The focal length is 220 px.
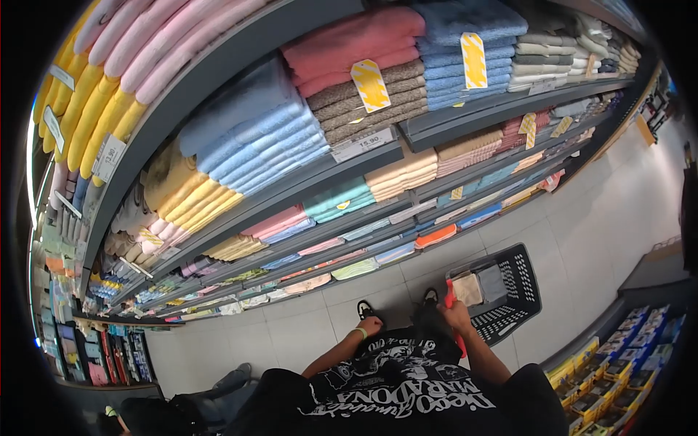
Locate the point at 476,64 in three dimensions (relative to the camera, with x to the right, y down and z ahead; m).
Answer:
(0.163, -0.213, 0.220)

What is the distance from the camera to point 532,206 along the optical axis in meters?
1.165

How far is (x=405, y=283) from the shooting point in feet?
4.597

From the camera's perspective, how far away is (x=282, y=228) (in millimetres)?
595

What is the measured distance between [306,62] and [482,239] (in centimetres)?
145.5

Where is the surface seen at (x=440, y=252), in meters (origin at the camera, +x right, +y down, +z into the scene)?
(0.540, 0.216, 1.392)

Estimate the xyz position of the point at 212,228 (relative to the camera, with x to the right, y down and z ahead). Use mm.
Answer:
(-326, 21, 426)

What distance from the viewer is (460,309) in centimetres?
56.5

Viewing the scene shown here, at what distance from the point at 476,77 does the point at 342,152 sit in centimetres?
24.1

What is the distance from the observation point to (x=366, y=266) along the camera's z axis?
1.290 meters

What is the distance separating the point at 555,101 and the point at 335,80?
559mm

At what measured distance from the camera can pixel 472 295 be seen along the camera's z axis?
106.6cm

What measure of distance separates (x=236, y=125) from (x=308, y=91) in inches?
4.43

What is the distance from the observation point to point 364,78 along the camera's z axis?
268 millimetres

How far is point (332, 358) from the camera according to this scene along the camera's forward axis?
468mm

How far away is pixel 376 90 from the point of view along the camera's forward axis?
28.7 centimetres

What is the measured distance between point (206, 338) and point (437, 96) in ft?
8.535
